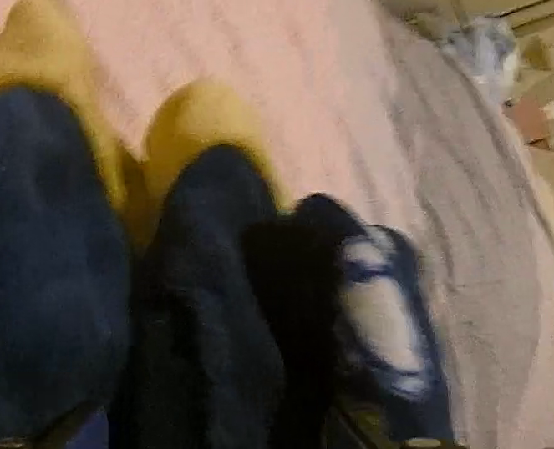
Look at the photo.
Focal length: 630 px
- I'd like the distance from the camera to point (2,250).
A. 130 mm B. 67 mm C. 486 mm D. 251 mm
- A
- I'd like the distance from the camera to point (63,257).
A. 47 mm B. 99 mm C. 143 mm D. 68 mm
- C
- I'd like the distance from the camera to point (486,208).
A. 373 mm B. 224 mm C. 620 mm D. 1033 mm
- D
